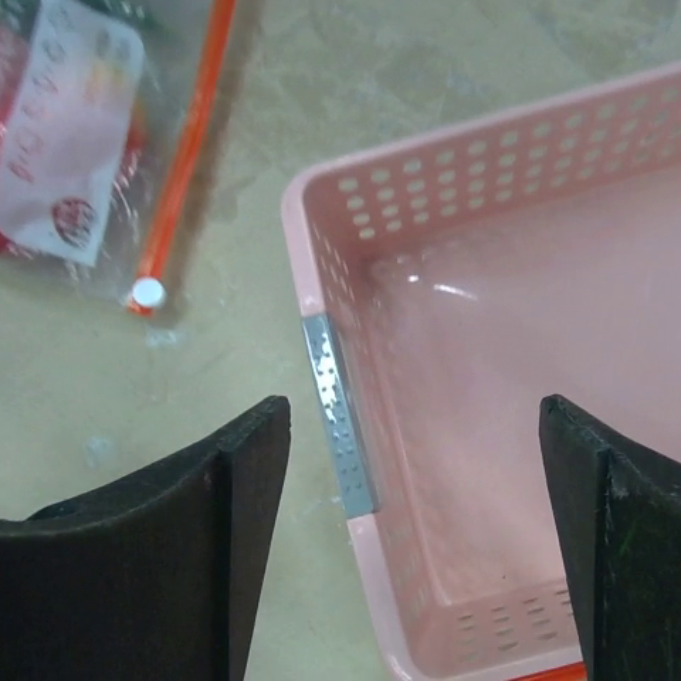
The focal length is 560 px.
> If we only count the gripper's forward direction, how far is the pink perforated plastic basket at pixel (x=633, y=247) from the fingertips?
Along the tool axis, the pink perforated plastic basket at pixel (x=633, y=247) sits beyond the tool tip by 5.9 inches.
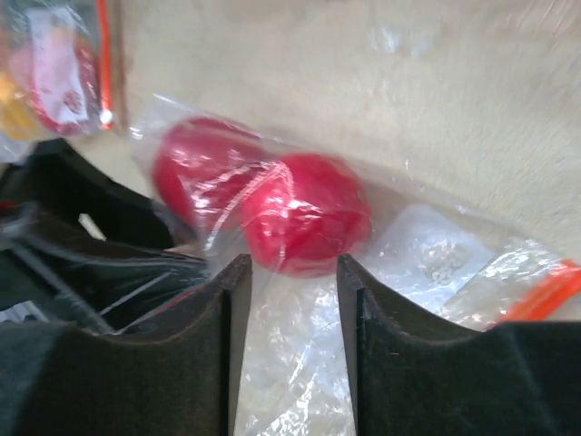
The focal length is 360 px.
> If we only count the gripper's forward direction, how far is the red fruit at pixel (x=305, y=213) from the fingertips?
Along the tool axis, the red fruit at pixel (x=305, y=213) sits beyond the tool tip by 1.3 inches.
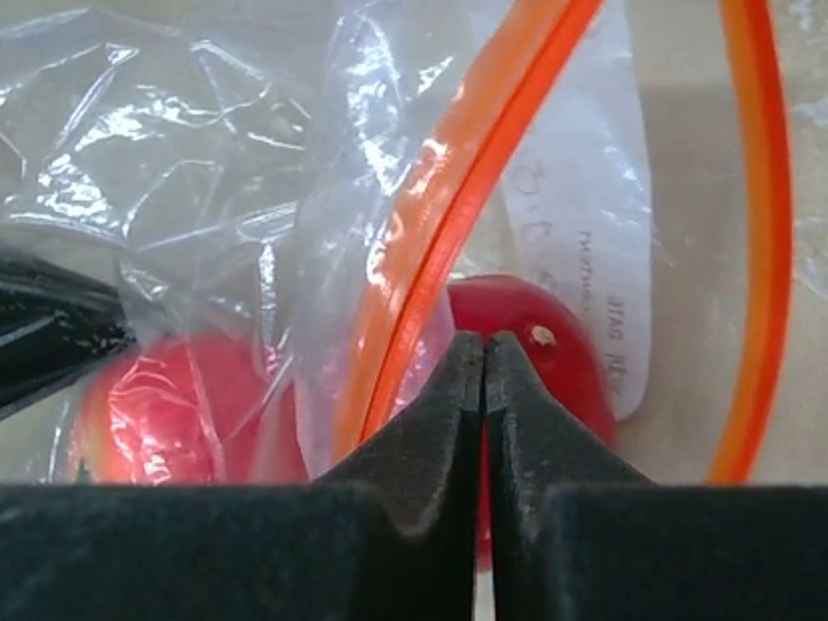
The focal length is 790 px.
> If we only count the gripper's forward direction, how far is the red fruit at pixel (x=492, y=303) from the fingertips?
Along the tool axis, the red fruit at pixel (x=492, y=303) sits beyond the tool tip by 1.3 inches.
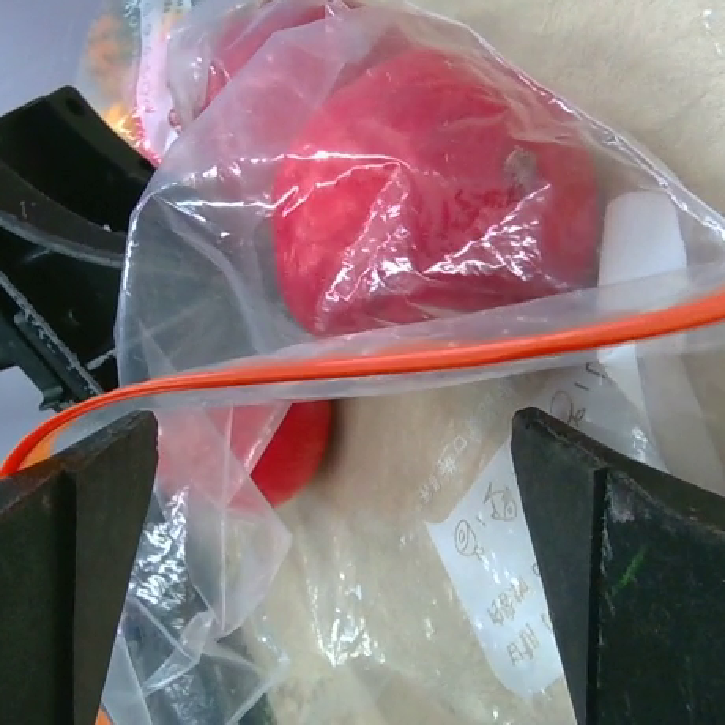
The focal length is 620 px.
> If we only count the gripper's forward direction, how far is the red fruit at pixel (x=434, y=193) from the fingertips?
Along the tool axis, the red fruit at pixel (x=434, y=193) sits beyond the tool tip by 0.7 inches.
